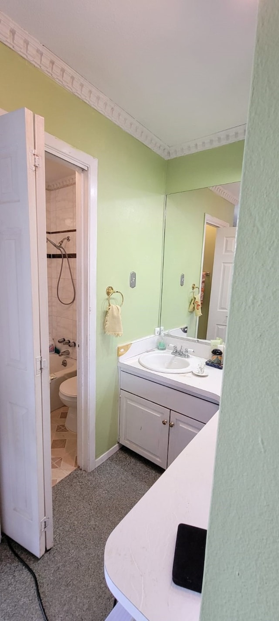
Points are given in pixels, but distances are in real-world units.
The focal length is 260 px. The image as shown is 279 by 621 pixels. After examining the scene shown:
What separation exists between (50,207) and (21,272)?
2285 mm

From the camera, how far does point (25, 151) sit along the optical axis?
0.98m

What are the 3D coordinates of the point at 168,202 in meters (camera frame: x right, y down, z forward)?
(0.25, -0.94, 2.26)

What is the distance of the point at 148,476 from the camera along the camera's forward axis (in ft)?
6.12

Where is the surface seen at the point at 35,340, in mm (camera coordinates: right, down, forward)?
(-443, 128, 1102)

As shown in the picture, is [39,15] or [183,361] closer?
[39,15]

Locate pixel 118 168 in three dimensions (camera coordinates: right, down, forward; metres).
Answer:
(-0.15, -0.98, 1.78)

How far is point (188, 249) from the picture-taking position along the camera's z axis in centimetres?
226

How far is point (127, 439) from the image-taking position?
2.04 m

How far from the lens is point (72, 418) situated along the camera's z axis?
235 cm

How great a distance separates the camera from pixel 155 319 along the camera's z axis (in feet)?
7.76

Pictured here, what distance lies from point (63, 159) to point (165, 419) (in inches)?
68.1

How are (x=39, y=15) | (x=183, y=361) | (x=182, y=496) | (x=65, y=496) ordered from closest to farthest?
(x=182, y=496), (x=39, y=15), (x=65, y=496), (x=183, y=361)

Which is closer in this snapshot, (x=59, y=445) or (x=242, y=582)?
(x=242, y=582)

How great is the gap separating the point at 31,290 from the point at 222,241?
4.86 feet

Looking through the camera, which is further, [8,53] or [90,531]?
[90,531]

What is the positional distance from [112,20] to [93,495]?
8.16 feet

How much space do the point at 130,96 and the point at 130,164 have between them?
0.40 metres

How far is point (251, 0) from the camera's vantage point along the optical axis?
951mm

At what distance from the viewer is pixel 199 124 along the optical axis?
1.76m

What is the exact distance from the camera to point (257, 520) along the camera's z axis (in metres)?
0.31

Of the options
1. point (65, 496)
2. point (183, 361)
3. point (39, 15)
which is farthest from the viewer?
point (183, 361)

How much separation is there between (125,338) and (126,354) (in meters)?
0.12
